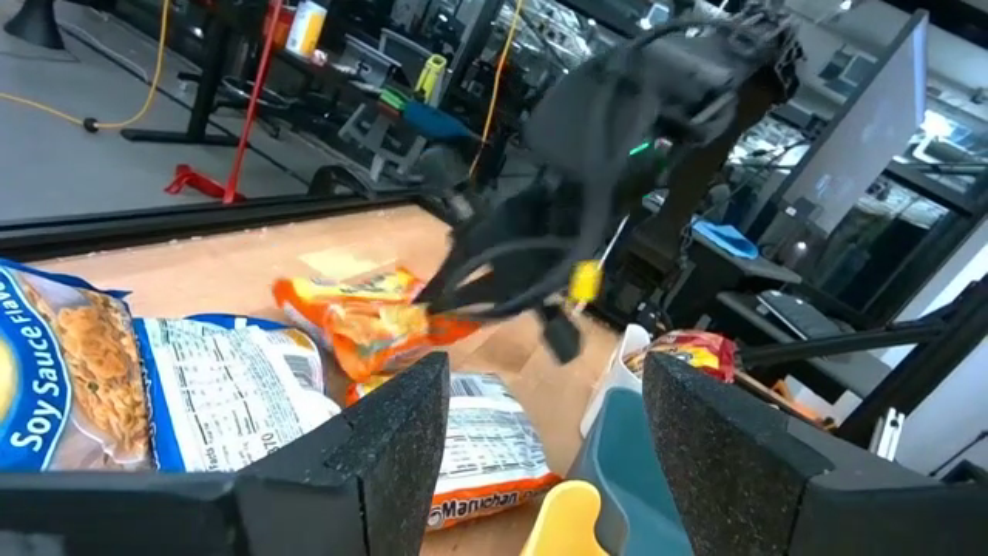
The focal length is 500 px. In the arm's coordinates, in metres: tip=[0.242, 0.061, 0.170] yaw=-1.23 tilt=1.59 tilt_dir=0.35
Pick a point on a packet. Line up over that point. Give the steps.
Packet: at (371, 323)
Spot straight below the gripper: below the picture
Error right in the picture ≈ -0.047 m
Error up in the picture ≈ 0.241 m
Picture right, in the arm's axes = (cos(yaw), sin(yaw)) = (cos(-1.23), sin(-1.23)) = (0.334, -0.942)
Picture up, in the arm's axes = (-sin(yaw), cos(yaw)) = (0.942, 0.334)
Move = error right · picture right + error up · picture up = -0.047 · (0.334, -0.942) + 0.241 · (0.942, 0.334) = (0.211, 0.125) m
New position = tip + move = (0.242, 0.061) + (0.211, 0.125) = (0.453, 0.186) m
Length of the move = √(0.211² + 0.125²) = 0.245 m
Lined up before moving (within 0.02 m)? 0.245 ≥ 0.02, so no
